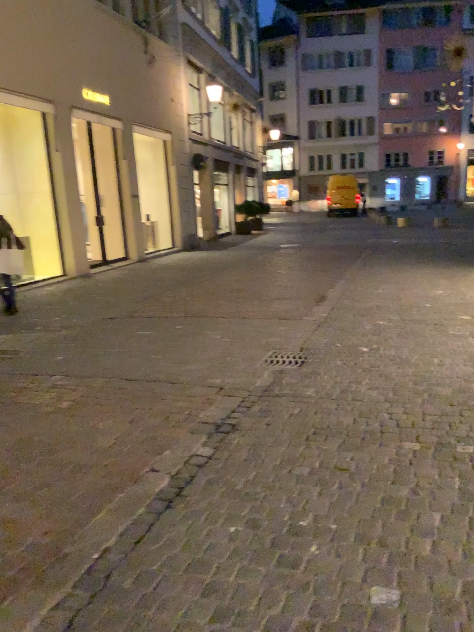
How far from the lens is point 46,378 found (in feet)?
14.3

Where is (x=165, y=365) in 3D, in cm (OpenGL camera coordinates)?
(-62, -49, -458)

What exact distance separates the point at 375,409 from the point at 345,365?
96cm

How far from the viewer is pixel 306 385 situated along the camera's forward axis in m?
3.90

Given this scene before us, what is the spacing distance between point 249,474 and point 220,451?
0.32m

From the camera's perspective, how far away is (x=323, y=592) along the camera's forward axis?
1770 mm

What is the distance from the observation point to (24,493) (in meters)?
2.57

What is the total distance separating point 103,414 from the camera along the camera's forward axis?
3.51 meters

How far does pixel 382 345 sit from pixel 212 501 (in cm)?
275

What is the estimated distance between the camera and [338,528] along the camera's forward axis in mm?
2119

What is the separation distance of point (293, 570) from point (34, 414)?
2.31 m

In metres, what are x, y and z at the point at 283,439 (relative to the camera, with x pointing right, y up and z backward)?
(0.28, -0.75, -3.01)

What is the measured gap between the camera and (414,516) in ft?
7.09

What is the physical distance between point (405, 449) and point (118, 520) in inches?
58.9

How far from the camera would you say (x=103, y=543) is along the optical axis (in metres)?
2.16

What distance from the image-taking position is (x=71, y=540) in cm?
218

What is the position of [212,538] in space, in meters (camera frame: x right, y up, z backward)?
(-0.10, -0.93, -2.13)
